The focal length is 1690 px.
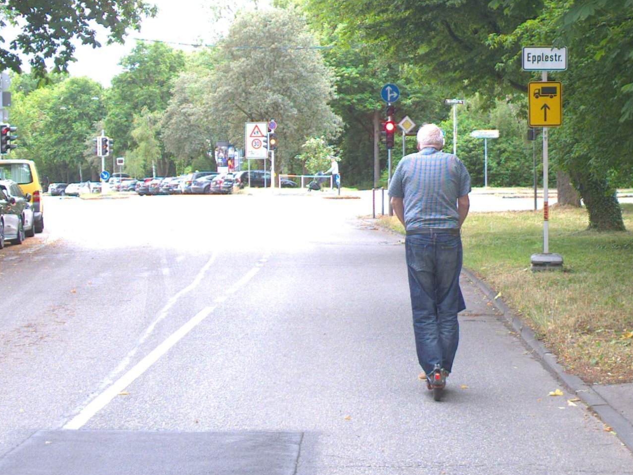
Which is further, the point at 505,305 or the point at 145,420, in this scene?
the point at 505,305

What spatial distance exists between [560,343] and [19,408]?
534 cm

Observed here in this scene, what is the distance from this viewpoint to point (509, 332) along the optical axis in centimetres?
1696

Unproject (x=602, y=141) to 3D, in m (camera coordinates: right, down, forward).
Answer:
(4.22, -1.41, 24.85)

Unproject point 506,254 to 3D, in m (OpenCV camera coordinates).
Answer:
(3.21, 0.28, 28.58)

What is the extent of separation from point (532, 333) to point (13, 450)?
25.8 feet

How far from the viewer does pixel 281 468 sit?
9.02 metres

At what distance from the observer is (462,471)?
9.01 metres

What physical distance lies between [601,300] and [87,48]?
2102 cm

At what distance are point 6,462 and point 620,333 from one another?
7236 mm

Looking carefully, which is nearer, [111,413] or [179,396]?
[111,413]

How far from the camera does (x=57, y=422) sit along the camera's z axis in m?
10.6

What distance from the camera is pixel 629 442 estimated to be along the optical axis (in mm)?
9992

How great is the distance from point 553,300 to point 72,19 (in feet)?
56.1

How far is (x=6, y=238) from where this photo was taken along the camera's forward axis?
34502 mm

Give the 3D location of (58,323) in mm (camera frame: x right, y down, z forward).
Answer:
(-2645, 879, 17474)

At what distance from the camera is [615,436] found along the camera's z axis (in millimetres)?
10265

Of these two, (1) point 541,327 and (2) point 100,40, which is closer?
(1) point 541,327

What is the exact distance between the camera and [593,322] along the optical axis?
1564 cm

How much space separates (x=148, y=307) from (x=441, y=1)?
1375 centimetres

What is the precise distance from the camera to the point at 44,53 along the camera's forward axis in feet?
119

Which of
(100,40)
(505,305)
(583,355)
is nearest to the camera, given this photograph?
(583,355)

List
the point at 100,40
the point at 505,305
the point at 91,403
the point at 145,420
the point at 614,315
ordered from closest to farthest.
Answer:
the point at 145,420 < the point at 91,403 < the point at 614,315 < the point at 505,305 < the point at 100,40
